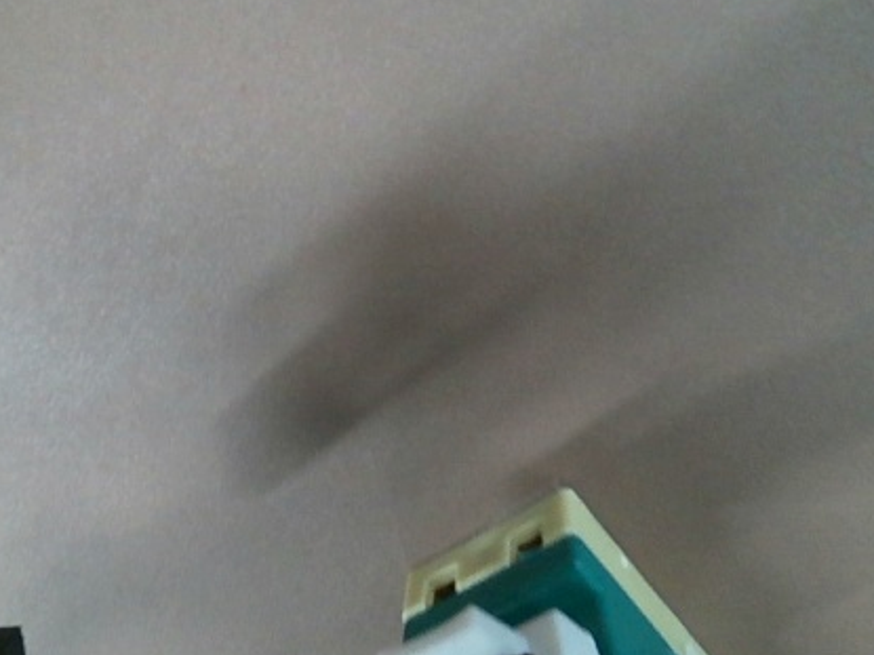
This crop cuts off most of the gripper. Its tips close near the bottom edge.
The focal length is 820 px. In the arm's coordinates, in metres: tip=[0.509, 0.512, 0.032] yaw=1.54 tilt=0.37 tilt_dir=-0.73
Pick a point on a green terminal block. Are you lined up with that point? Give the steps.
Green terminal block: pixel (548, 559)
Spot straight below the gripper: (306, 541)
Gap right in the picture ≈ 0.053 m
Gap up in the picture ≈ 0.018 m (measured parallel to the ground, though from here the point appears below the landing spot)
Picture right, in the arm's axes = (cos(yaw), sin(yaw)) = (cos(1.54), sin(1.54)) = (0.031, 1.000)
Picture up, in the arm's axes = (-sin(yaw), cos(yaw)) = (-1.000, 0.031)
Move = gap right × picture right + gap up × picture up = 0.053 × (0.031, 1.000) + 0.018 × (-1.000, 0.031) = (-0.016, 0.054) m
Goal = tip + move = (0.509, 0.512) + (-0.016, 0.054) = (0.493, 0.566) m
Distance to move = √((-0.016)² + 0.054²) = 0.056 m
Lined up (within 0.02 m)? 0.056 ≥ 0.02, so no
